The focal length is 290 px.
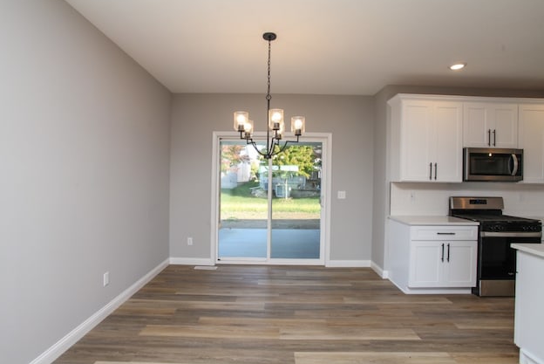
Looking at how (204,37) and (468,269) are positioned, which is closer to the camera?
(204,37)

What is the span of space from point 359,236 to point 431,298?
134 centimetres

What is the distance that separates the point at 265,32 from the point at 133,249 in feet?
8.98

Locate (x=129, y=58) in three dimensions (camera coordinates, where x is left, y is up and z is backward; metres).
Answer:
(1.56, 1.34, -3.20)

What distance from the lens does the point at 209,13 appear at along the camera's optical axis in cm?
236

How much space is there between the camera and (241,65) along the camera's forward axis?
11.2 feet

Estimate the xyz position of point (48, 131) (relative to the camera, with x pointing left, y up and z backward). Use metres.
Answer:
(1.59, 0.36, -2.09)

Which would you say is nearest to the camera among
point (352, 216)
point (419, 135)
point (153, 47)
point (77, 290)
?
point (77, 290)

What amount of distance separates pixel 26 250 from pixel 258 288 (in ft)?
7.91

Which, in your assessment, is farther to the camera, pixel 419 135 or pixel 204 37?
pixel 419 135

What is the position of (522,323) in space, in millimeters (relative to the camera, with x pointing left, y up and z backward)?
(-1869, -1053, -2192)

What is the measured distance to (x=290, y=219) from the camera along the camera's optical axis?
15.5ft

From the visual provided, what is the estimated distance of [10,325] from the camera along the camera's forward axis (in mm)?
1809

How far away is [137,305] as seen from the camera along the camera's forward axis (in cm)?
313

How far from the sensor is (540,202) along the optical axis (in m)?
4.13

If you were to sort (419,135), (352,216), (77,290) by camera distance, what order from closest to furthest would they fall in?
(77,290), (419,135), (352,216)

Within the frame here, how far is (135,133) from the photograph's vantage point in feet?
11.1

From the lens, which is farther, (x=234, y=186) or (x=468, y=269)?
(x=234, y=186)

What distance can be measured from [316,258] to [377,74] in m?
2.82

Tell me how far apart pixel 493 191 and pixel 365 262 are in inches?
80.0

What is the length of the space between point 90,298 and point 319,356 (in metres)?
2.04

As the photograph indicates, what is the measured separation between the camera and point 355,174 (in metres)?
4.55

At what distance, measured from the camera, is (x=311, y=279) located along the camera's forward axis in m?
3.99
